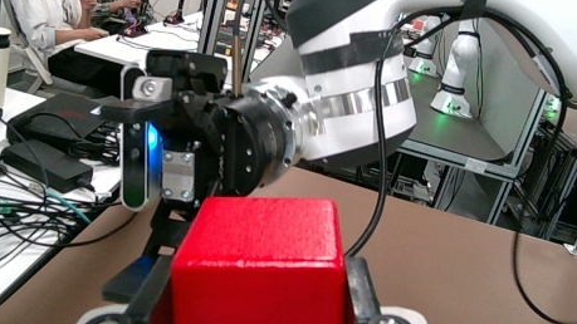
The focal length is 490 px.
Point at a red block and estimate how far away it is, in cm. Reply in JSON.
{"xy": [258, 278], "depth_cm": 13.5}
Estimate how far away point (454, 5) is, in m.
0.45
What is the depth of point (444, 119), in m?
2.74
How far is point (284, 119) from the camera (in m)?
0.42
